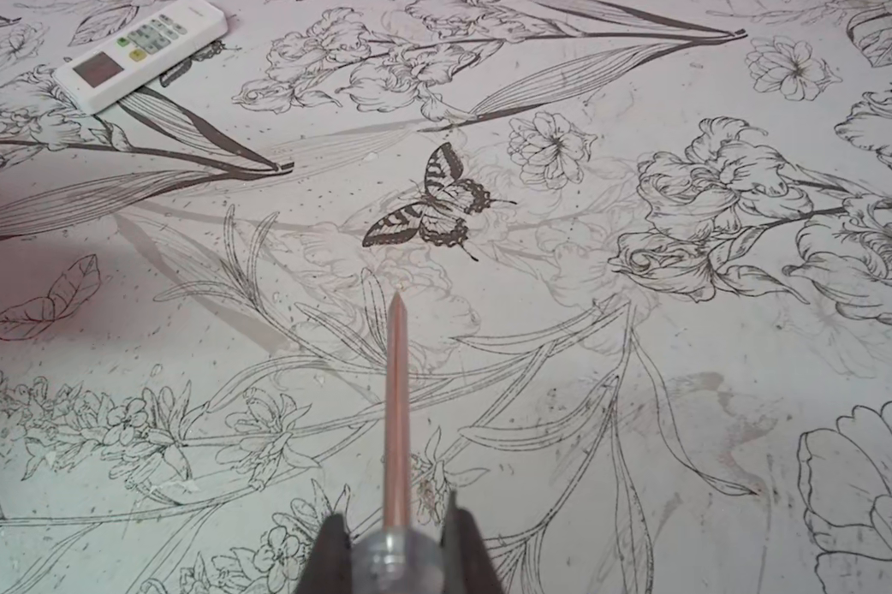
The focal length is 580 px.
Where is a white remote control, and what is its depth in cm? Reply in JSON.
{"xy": [125, 61], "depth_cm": 44.3}
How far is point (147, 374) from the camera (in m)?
0.299
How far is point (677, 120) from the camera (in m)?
0.373
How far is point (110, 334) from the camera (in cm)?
31.6
